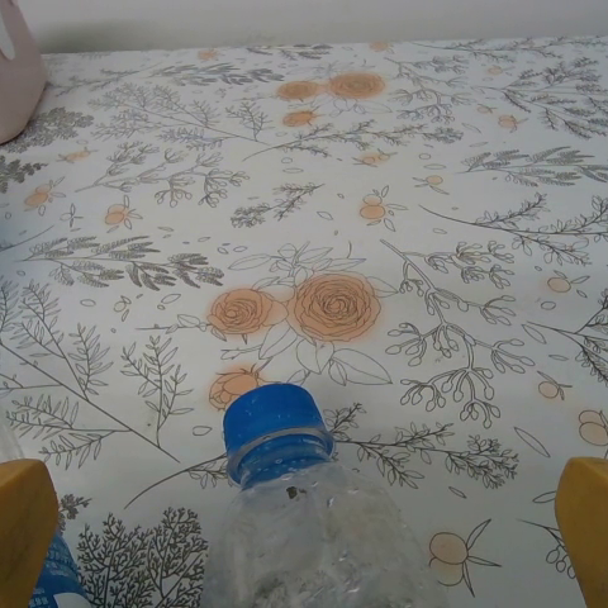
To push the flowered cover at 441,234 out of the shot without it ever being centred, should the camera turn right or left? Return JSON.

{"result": "left"}

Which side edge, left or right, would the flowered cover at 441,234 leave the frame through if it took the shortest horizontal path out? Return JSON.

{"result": "right"}

